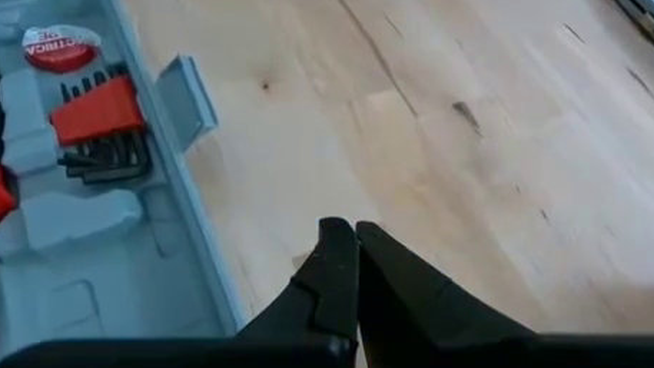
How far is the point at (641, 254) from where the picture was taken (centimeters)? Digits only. 21.3
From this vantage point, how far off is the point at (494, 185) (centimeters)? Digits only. 22.1
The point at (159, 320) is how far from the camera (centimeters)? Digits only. 16.7
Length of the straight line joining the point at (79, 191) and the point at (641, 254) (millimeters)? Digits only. 244
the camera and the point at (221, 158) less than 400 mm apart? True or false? true
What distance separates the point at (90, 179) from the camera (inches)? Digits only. 7.2
